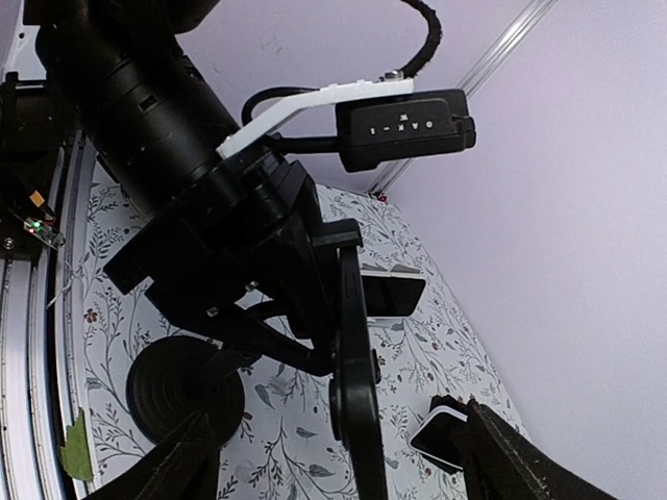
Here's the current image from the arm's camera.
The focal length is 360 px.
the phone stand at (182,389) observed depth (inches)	11.0
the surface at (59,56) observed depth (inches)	3.8
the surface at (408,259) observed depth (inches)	29.3
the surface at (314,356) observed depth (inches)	6.0
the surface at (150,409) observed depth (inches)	9.9
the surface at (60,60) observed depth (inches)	3.9
